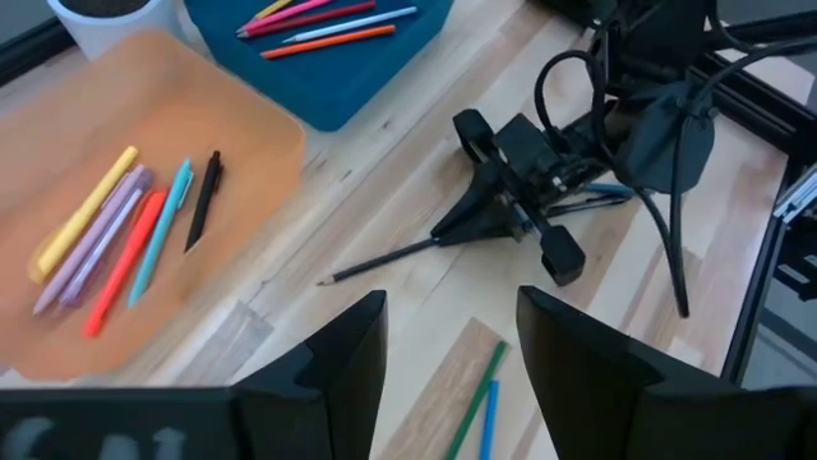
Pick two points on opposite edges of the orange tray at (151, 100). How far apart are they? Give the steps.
Physical size ~ 19.6 cm
Edge pixels: (22, 109), (194, 292)
Size in pixels = sqrt((194 - 22)**2 + (292 - 109)**2) = 251 px
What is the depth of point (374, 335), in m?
0.085
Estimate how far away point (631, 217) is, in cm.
46.0
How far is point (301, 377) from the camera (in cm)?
6.2
